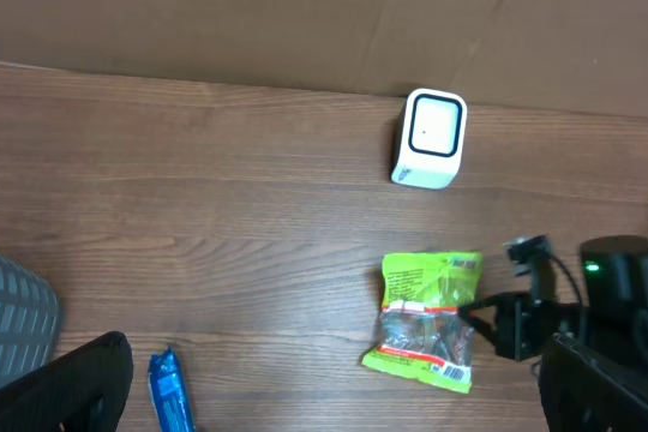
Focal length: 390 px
**my fingertips and the grey basket seen at 3,307, less than 10 inches apart? Reply YES or NO.**
NO.

